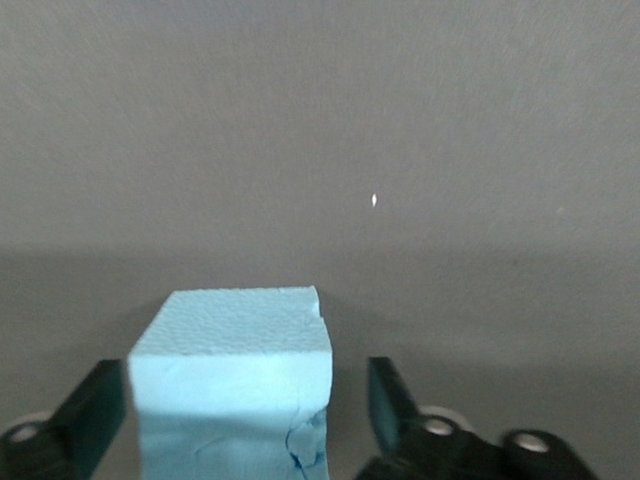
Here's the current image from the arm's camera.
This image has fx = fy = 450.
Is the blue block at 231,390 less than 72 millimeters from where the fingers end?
Yes
